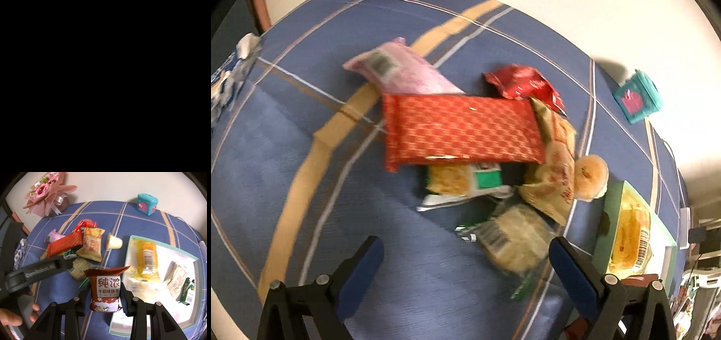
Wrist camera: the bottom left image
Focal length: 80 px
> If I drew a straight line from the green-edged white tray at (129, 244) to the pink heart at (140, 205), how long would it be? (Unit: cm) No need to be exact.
Roughly 23 centimetres.
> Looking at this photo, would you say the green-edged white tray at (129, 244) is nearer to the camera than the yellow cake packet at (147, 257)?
No
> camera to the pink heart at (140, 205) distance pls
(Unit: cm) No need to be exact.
About 25 centimetres.
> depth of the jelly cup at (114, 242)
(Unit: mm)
It's 187 millimetres away.
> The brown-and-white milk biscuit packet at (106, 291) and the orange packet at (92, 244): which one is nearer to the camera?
The closer one is the brown-and-white milk biscuit packet.
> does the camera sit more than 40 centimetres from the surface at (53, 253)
No
